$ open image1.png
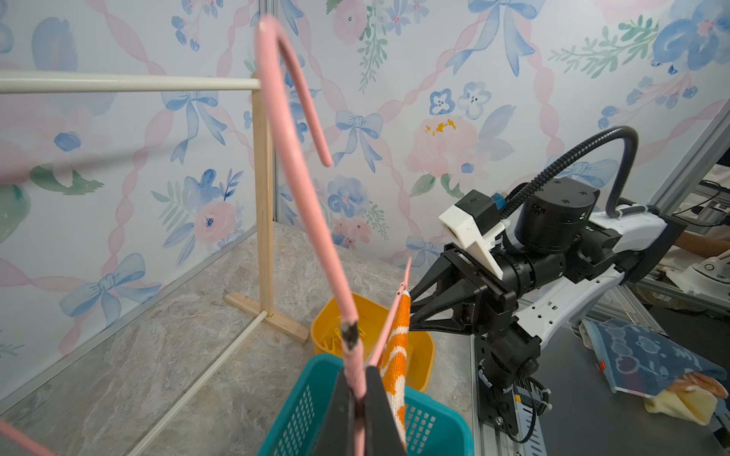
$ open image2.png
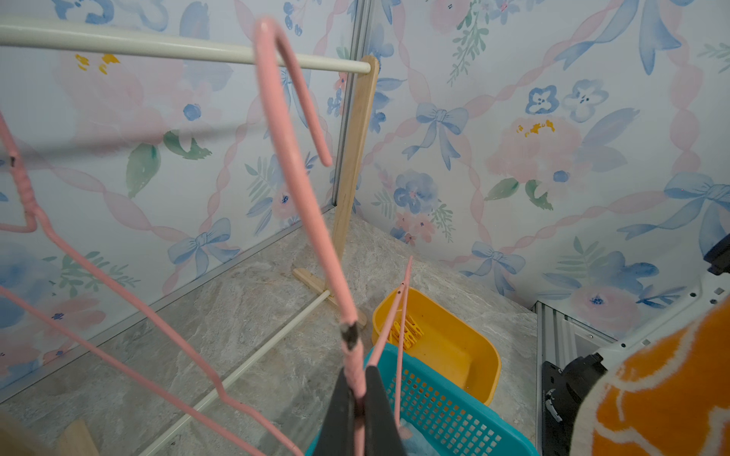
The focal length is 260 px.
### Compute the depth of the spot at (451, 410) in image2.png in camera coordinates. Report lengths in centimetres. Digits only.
38.9

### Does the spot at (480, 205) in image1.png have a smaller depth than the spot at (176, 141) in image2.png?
yep

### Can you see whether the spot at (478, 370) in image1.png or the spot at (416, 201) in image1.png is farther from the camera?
spot at (416, 201) in image1.png

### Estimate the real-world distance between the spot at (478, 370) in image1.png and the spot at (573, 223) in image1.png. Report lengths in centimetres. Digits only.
43.1

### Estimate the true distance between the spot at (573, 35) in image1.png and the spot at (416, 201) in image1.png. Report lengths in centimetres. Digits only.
46.4

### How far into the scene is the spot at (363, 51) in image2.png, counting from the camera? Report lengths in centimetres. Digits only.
72.6

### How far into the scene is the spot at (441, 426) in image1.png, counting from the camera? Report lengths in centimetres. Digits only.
38.5

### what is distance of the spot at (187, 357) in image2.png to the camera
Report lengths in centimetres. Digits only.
44.9

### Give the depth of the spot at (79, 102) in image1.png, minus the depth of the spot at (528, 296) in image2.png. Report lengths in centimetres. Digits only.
-36.5

